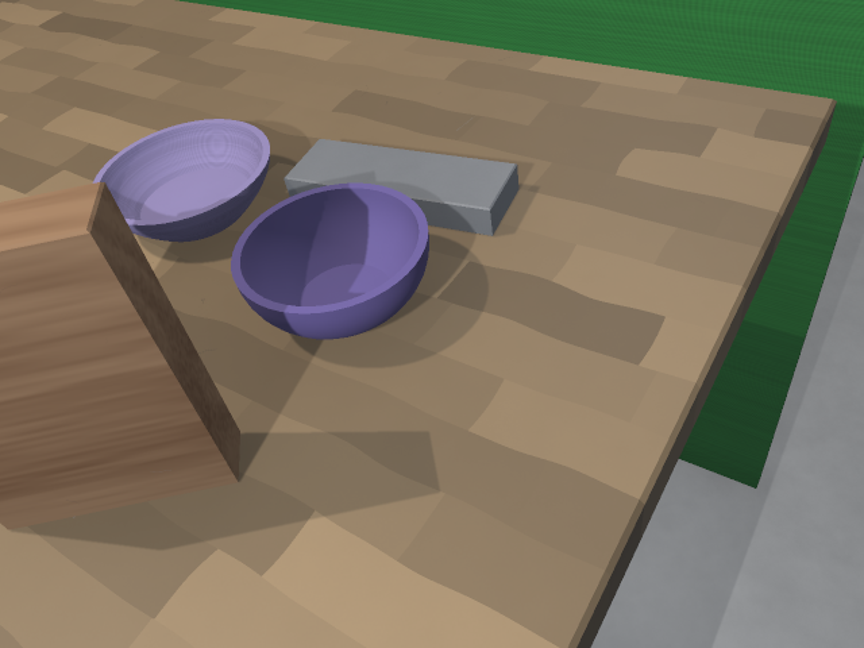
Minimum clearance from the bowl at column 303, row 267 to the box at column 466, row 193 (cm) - 1.9 centimetres
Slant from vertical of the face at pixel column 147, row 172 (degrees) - 37°
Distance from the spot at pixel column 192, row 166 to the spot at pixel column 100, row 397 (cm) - 22.3 centimetres
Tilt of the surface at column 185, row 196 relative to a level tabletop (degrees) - 0°
